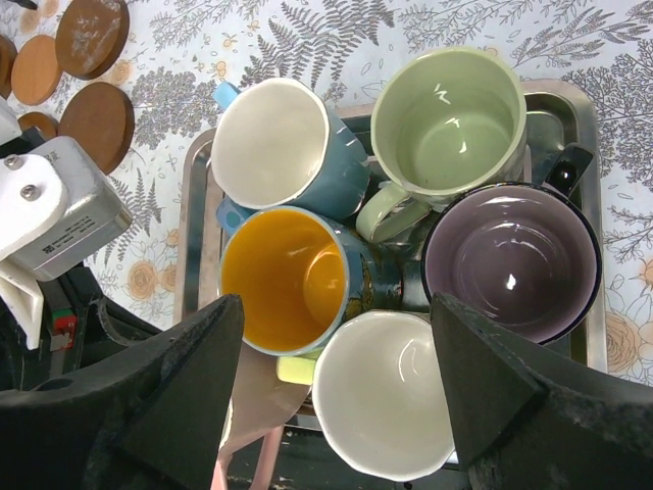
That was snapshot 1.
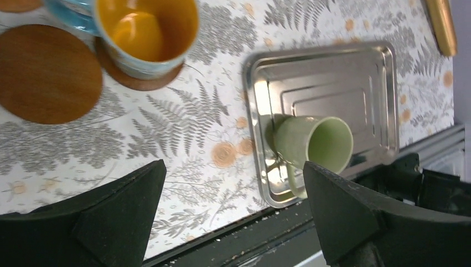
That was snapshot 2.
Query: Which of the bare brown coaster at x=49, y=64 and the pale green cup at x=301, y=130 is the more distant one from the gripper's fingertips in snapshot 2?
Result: The bare brown coaster
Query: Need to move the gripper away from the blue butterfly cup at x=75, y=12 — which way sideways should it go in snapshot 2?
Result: Right
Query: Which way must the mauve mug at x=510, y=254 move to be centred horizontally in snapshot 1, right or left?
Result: Left
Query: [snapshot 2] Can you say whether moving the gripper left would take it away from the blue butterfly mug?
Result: No
